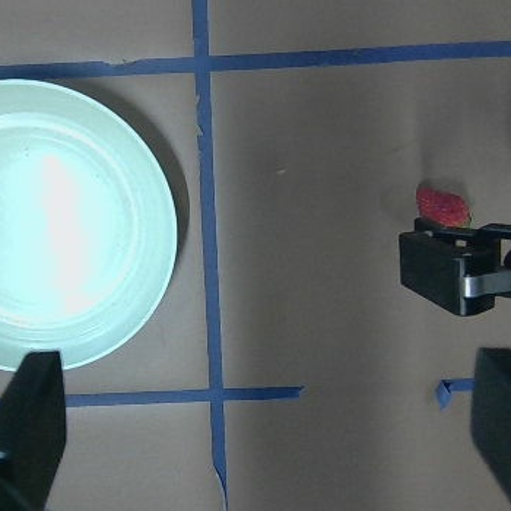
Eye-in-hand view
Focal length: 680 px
**Question:** What about the strawberry, within 20cm of the jaw tips?
**Answer:** Nope

**Question:** Tell me how much farther the gripper must advance to line up with the pale mint plate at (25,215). Use a full sentence.
**Answer:** In the gripper's forward direction, the gap from the tips to the pale mint plate measures 29.7cm.

**Question:** I'm aiming for the pale mint plate: left or right from here? Use a full sentence.
**Answer:** To center on the pale mint plate, the arm must translate left.

